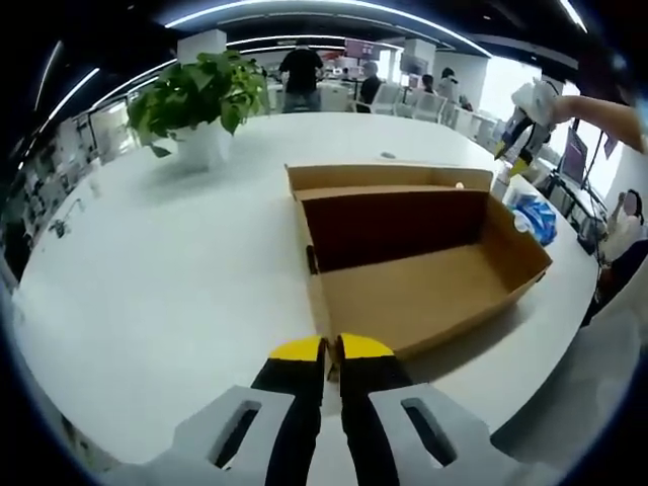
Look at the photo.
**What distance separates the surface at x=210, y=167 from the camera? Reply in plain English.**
It's roughly 44.9cm from the lens.

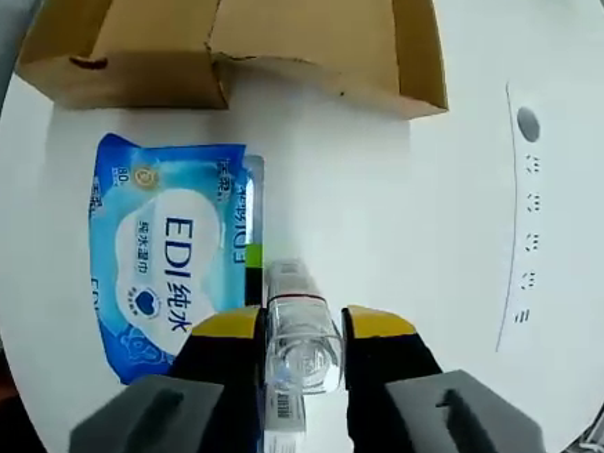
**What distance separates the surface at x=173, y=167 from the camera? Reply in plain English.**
It's roughly 16.3cm from the lens.

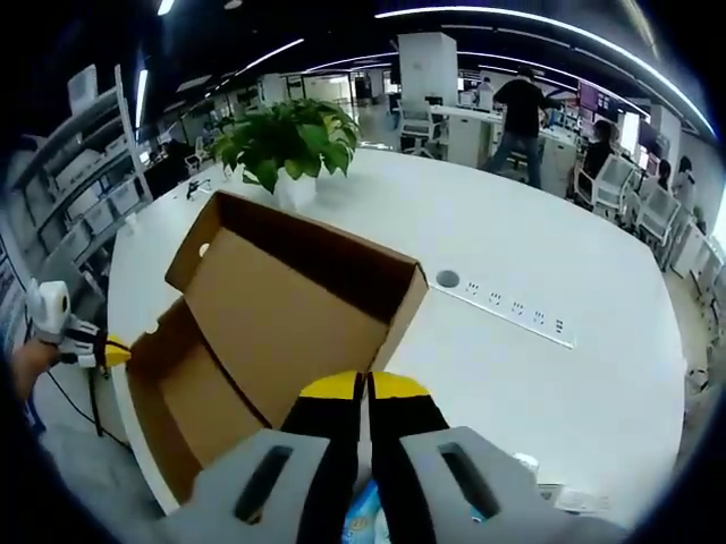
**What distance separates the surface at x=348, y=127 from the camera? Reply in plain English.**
It's roughly 54.4cm from the lens.

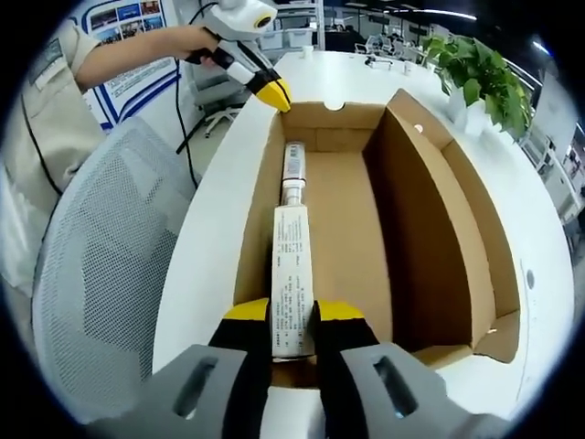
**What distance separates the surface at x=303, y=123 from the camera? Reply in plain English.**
It's roughly 25.0cm from the lens.

